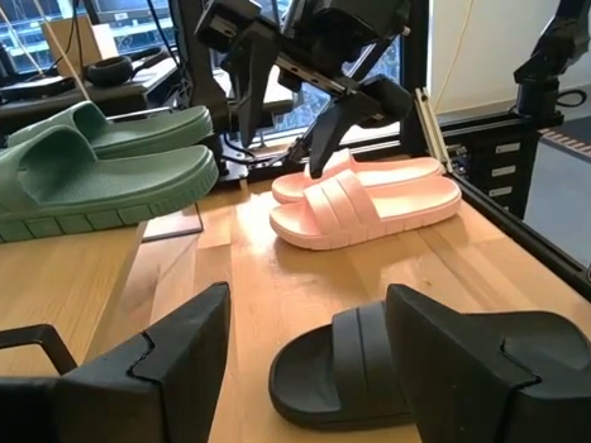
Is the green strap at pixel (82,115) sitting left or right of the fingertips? left
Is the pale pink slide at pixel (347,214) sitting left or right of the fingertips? right
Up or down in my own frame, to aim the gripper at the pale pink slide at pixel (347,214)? down
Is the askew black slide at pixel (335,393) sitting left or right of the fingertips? right
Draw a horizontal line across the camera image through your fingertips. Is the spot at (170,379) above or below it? below
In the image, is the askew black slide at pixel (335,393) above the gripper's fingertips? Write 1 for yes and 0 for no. 0
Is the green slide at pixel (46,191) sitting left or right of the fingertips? left
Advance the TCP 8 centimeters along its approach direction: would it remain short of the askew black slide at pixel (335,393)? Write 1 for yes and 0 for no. 1
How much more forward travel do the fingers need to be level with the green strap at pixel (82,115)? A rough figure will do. 35 centimeters
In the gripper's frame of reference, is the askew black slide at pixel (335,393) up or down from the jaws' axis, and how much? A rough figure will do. 16 centimeters down
